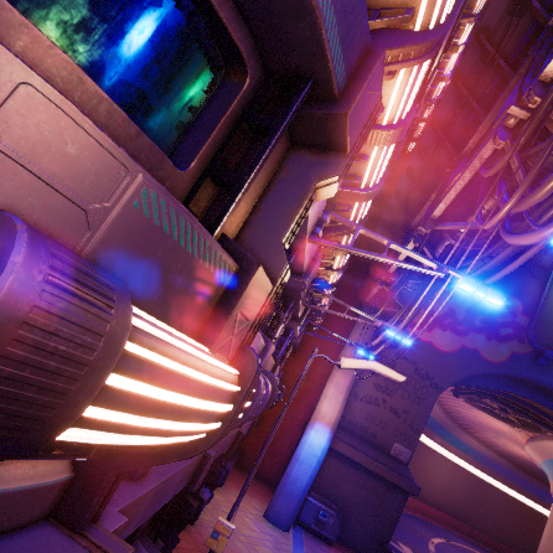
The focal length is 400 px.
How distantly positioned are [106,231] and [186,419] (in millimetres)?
1240

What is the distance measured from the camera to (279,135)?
3124 mm

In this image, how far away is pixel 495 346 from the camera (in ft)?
69.2

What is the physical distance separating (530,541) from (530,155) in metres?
68.5

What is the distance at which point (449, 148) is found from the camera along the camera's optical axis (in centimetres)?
1333

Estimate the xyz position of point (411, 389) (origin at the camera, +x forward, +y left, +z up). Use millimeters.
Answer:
(20612, -7056, -5967)

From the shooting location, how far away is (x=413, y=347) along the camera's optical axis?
2124 cm

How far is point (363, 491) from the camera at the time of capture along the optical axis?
18.9m

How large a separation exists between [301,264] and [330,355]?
53.6ft

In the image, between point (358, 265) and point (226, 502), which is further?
point (358, 265)

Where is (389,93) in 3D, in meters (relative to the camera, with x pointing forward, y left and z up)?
(5.24, -1.50, 2.40)

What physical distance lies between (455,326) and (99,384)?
22573 mm

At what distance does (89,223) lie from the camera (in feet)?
6.46

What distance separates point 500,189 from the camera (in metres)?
8.31

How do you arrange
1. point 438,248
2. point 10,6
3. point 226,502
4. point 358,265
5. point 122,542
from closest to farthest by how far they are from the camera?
1. point 10,6
2. point 122,542
3. point 438,248
4. point 226,502
5. point 358,265

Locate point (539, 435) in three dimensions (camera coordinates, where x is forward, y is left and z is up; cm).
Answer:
(3027, -2042, -1237)

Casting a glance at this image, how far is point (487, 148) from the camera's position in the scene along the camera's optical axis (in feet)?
25.8

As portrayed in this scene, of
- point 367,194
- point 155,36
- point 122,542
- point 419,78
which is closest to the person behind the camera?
point 155,36

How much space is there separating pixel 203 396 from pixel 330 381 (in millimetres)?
17180

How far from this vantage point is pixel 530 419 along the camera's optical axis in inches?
992

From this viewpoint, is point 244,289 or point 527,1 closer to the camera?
point 244,289

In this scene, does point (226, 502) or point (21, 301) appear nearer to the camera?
point (21, 301)

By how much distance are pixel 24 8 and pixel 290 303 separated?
9.69m
